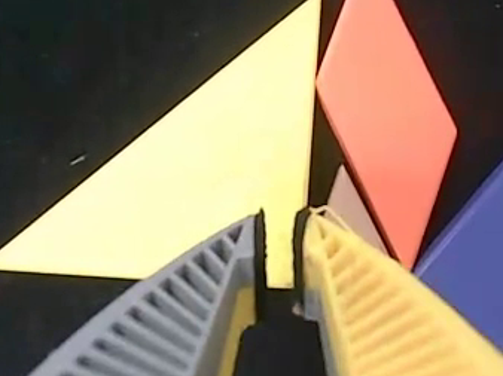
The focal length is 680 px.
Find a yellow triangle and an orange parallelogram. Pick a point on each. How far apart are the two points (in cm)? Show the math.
Yellow triangle: pixel (204, 170), depth ~ 15.4 cm
Orange parallelogram: pixel (386, 110), depth ~ 15.7 cm
Difference in the image plane ~ 4.4 cm
Depth difference = 15.7 - 15.4 = 0.3 cm
Total distance = sqrt(difference in the image plane**2 + depth difference**2) = sqrt(4.4**2 + 0.3**2) = 4.4 cm
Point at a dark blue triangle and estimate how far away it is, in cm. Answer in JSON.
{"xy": [502, 259], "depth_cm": 15.1}
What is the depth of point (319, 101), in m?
0.158
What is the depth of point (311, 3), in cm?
16.1
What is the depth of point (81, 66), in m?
0.159
